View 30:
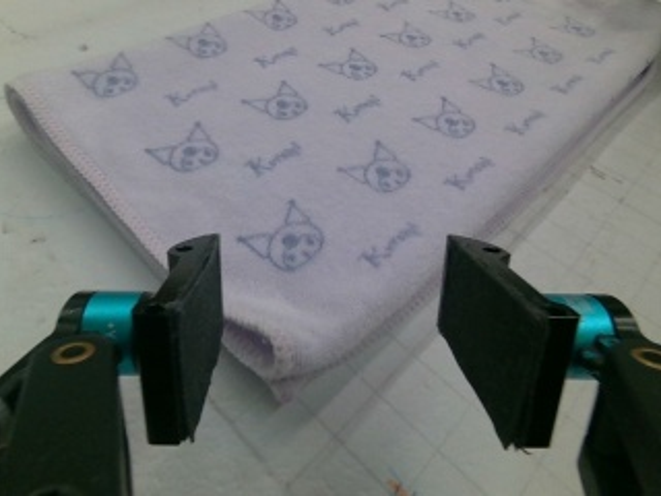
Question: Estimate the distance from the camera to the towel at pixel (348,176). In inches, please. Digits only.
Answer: 7.3

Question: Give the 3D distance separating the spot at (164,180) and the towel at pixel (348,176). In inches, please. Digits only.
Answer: 2.9

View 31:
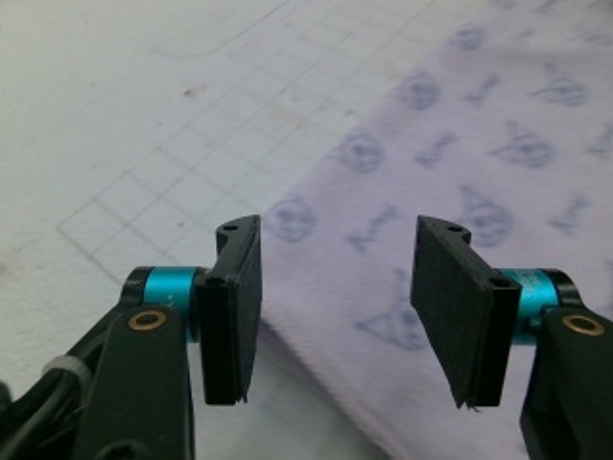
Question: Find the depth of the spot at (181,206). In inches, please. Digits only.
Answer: 7.3

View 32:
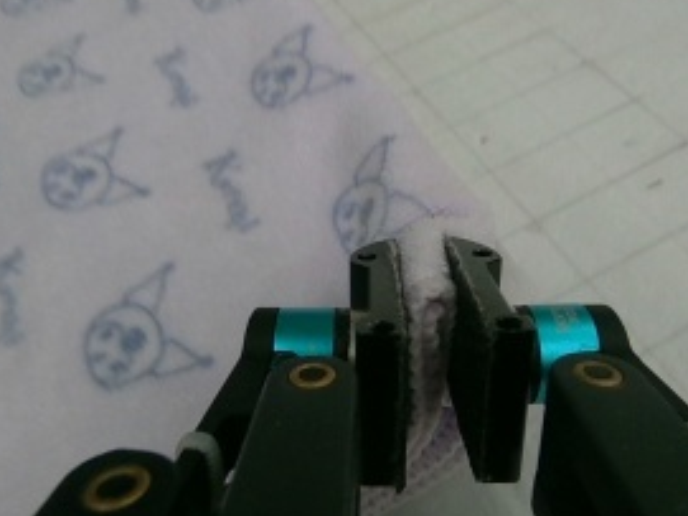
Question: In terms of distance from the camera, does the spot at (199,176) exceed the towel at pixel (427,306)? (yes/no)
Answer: yes

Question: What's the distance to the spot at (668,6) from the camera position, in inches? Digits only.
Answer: 6.6

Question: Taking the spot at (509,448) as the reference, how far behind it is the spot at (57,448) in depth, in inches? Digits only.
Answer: 1.3

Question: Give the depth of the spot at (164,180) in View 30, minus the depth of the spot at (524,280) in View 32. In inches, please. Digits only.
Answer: 1.8

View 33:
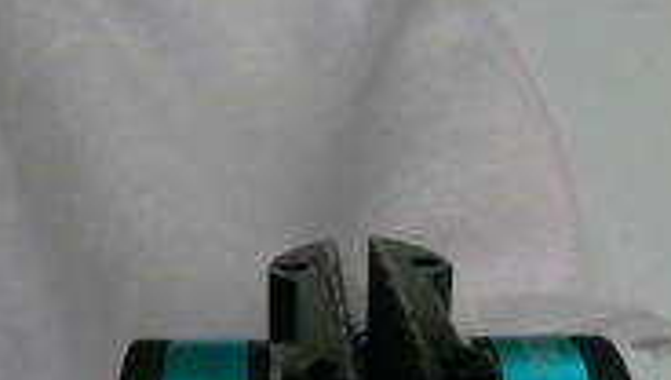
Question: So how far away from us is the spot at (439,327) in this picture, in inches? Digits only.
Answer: 3.5

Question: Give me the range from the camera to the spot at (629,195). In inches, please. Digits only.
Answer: 8.5

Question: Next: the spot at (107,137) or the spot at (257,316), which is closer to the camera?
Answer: spot at (257,316)

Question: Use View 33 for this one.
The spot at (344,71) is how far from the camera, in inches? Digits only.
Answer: 9.3

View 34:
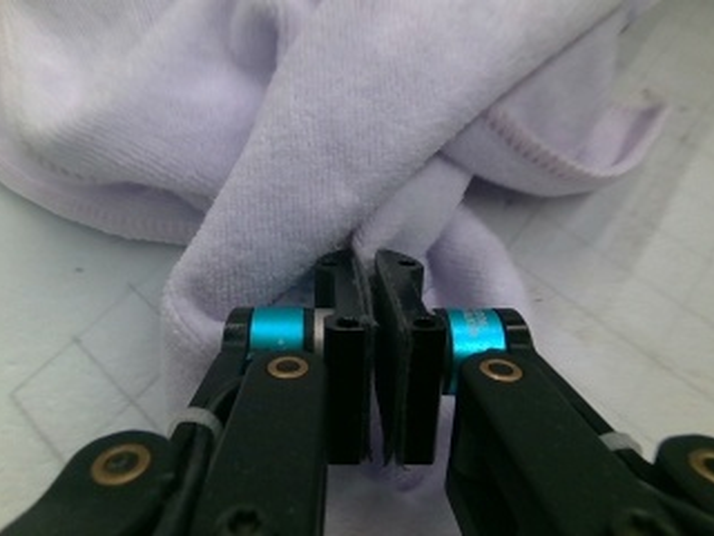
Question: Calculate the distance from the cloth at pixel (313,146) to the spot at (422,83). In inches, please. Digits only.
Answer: 1.0

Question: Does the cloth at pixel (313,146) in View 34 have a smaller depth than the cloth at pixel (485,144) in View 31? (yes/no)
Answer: yes

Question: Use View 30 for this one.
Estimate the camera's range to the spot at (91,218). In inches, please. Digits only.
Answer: 6.6

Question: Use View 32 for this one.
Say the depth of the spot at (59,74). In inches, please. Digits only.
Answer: 7.5

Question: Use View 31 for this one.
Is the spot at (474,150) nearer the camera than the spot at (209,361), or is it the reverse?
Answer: spot at (209,361)

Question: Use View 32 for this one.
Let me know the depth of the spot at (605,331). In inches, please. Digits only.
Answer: 3.1

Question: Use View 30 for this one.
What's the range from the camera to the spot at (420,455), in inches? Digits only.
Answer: 5.3

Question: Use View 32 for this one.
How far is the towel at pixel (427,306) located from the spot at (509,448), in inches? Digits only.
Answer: 1.0

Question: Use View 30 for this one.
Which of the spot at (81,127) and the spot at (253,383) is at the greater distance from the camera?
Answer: spot at (81,127)

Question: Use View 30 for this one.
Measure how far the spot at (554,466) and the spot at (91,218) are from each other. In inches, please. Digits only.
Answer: 7.1

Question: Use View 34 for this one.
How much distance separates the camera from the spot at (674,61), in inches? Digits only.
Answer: 7.5

